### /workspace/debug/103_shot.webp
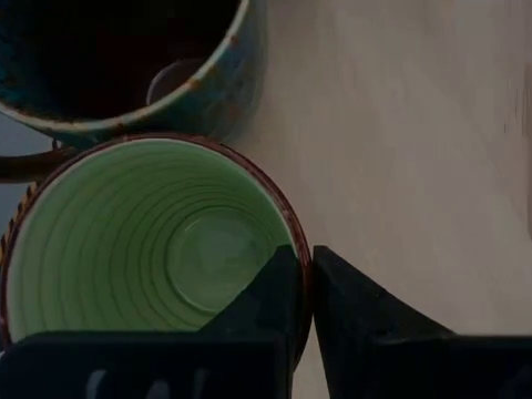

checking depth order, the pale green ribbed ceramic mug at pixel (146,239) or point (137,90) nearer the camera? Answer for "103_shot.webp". pale green ribbed ceramic mug at pixel (146,239)
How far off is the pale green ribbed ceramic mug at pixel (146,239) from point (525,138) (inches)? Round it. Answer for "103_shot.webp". 14
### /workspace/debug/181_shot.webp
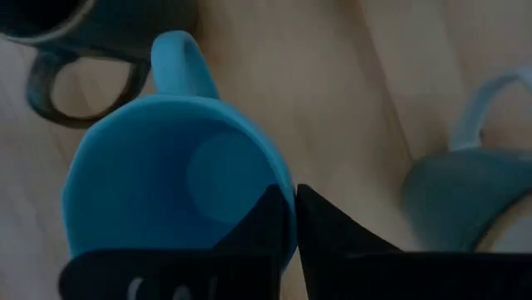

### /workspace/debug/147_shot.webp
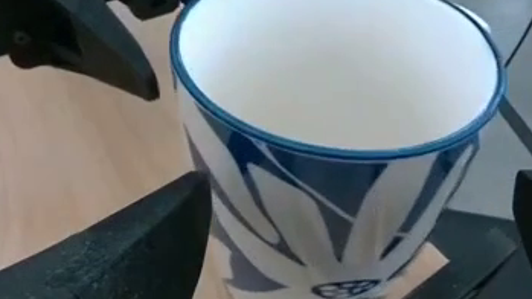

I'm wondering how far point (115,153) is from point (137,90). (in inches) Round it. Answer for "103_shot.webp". 4
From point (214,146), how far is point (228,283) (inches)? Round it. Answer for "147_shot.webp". 3
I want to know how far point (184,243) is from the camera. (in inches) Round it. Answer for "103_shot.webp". 6
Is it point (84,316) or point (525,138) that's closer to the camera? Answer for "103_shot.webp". point (84,316)
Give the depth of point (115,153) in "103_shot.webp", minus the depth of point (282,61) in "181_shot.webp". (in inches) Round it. -4
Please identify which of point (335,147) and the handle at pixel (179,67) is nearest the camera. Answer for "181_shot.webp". handle at pixel (179,67)
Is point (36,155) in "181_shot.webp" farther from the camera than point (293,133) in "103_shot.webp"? yes
